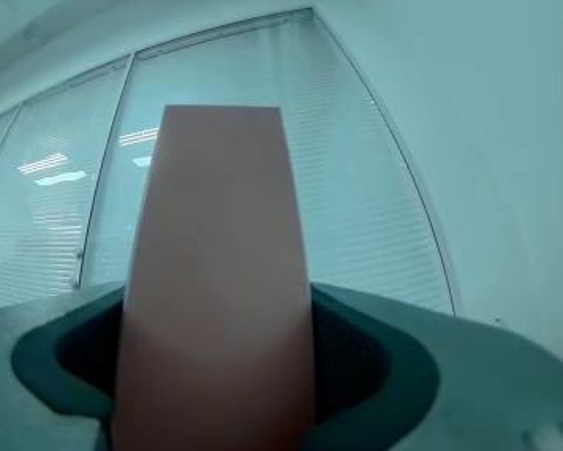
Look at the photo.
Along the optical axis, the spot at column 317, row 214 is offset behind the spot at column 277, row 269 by 58 centimetres.
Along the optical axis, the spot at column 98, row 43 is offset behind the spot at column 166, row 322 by 90 centimetres.
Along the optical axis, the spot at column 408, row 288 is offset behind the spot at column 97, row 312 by 56 centimetres.
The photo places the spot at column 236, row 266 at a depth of 10 centimetres.
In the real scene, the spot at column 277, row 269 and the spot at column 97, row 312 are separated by 7 centimetres, point to point.
